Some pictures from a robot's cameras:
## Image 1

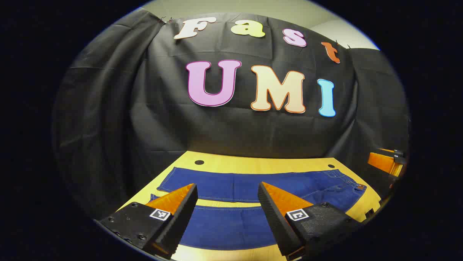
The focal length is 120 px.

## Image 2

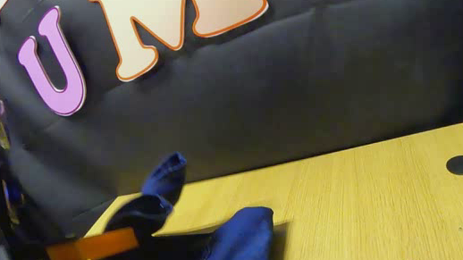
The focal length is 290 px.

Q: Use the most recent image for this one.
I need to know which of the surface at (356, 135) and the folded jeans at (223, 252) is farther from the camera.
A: The surface at (356, 135).
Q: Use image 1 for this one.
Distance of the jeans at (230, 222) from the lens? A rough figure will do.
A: 10 inches.
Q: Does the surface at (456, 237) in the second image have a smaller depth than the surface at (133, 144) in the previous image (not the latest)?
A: Yes.
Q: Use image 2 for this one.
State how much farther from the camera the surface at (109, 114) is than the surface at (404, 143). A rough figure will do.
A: 9 inches.
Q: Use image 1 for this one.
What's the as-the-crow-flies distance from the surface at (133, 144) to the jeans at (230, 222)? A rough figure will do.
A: 34 inches.
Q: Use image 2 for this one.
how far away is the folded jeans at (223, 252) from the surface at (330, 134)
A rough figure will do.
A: 14 inches.
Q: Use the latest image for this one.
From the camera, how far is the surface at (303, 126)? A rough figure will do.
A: 24 inches.
